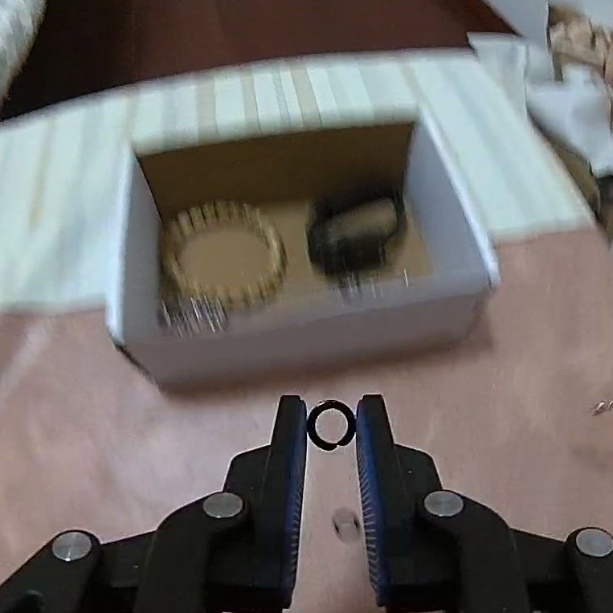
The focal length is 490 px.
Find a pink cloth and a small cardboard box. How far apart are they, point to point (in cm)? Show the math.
Pink cloth: pixel (18, 432), depth ≈ 23.9 cm
Small cardboard box: pixel (428, 295), depth ≈ 22.4 cm
Difference in the image plane ≈ 24.3 cm
Depth difference = 23.9 − 22.4 = 1.5 cm
Total distance = √(difference in the image plane² + depth difference²) = √(24.3² + 1.5²) = 24.3 cm
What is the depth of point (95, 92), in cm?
105.9
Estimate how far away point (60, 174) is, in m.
0.341
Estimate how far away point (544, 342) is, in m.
0.283
